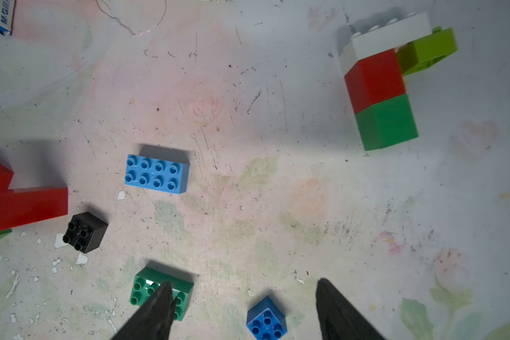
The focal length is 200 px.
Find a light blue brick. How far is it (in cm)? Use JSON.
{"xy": [150, 173], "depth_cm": 21.8}
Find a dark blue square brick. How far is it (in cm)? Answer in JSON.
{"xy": [265, 317], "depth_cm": 20.9}
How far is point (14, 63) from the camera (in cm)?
25.9
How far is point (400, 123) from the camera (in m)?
0.177
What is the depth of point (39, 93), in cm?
25.5
